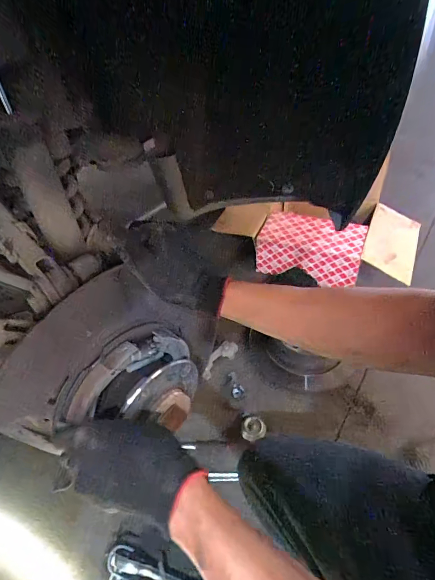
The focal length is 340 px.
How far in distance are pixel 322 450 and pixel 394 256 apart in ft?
2.174

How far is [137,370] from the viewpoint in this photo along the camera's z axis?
0.400m

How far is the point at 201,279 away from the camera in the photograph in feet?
3.700

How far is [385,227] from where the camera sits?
3.340 feet

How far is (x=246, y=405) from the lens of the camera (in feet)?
2.632

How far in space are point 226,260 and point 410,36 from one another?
32.21 inches

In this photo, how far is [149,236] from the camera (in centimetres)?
104.5

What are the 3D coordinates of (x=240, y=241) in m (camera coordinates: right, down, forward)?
(0.071, -0.151, 1.046)

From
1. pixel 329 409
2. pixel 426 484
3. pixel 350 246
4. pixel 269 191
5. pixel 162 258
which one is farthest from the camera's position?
pixel 162 258

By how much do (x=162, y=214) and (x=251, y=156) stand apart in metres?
0.571

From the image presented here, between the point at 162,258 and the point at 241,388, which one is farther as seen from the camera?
the point at 162,258

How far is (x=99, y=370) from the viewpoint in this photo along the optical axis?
1.212 ft

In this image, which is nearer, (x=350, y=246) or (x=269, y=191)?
(x=269, y=191)

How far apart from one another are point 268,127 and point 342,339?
25.0cm

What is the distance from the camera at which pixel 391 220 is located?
1.058m

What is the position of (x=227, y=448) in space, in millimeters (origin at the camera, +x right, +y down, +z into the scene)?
(21, 344, 729)

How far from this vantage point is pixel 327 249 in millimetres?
972

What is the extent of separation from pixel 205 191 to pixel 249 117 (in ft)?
0.824

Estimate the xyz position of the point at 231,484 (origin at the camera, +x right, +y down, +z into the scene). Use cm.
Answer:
(2.9, 40.2, 69.5)

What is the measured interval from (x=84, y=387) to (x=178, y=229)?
2.443ft

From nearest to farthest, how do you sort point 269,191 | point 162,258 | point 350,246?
point 269,191, point 350,246, point 162,258

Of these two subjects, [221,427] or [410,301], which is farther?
[221,427]

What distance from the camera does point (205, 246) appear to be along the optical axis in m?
1.059
